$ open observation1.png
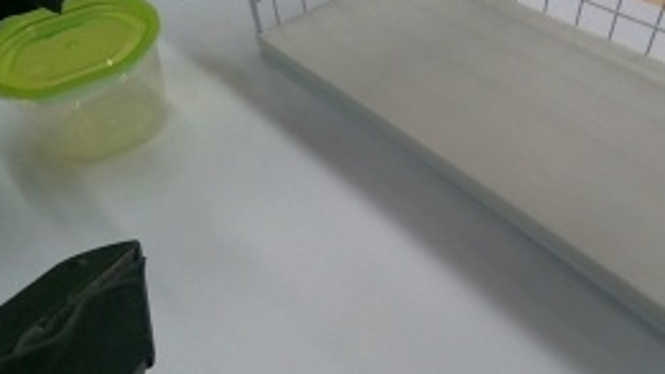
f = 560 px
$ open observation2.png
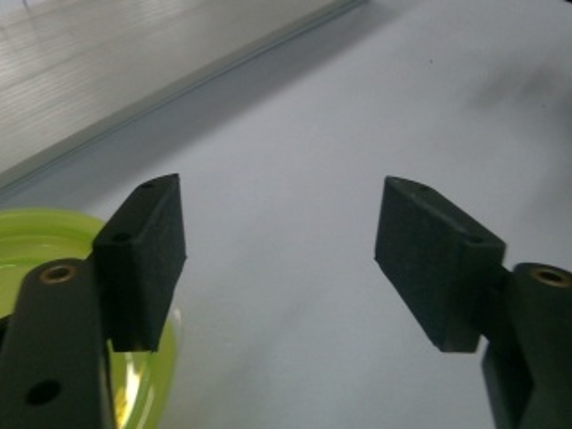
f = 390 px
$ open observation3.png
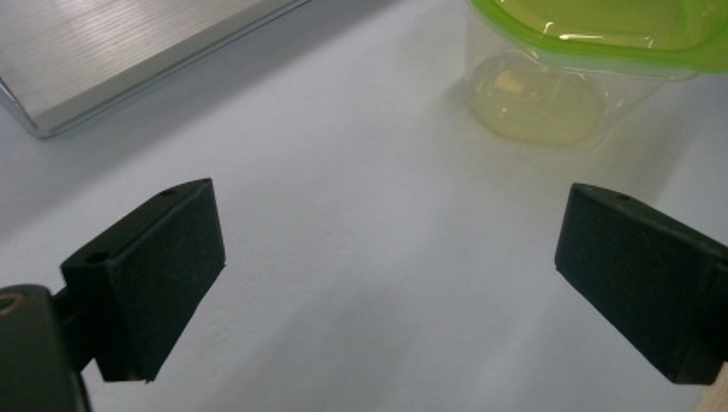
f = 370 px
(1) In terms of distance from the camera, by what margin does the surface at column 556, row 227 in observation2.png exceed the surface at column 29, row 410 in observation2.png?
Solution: by 20 cm
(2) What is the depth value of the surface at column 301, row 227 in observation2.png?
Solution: About 22 cm from the camera.
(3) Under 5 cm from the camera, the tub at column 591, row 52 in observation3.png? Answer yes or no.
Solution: no
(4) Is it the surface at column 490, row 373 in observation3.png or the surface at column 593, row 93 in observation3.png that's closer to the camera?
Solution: Going with the surface at column 490, row 373 in observation3.png.
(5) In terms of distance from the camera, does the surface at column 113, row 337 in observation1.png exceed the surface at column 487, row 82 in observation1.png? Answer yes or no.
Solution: no
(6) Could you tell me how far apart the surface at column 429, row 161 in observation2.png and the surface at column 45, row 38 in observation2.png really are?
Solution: It comes to 28 cm.
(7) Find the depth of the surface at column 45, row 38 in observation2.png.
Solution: Estimated at 27 cm.
